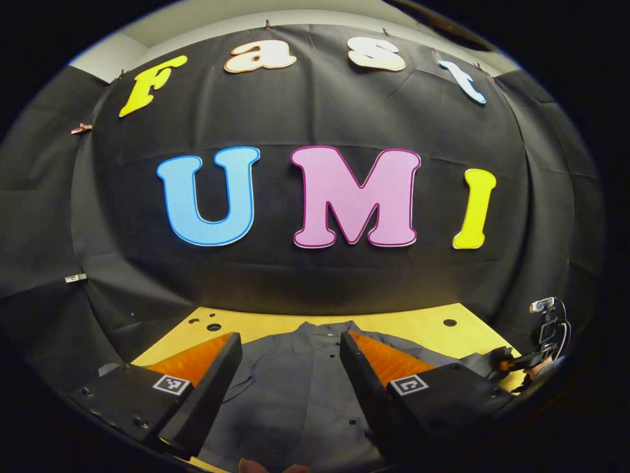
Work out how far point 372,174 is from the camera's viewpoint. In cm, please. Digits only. 52.7
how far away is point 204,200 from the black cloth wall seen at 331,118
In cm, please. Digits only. 44.7
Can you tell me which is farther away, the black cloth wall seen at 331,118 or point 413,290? point 413,290
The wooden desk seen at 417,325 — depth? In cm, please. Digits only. 60.1
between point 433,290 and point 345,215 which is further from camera point 433,290
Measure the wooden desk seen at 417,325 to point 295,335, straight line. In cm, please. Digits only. 41.5
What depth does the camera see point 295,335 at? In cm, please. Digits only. 57.6
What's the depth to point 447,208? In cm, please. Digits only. 56.0
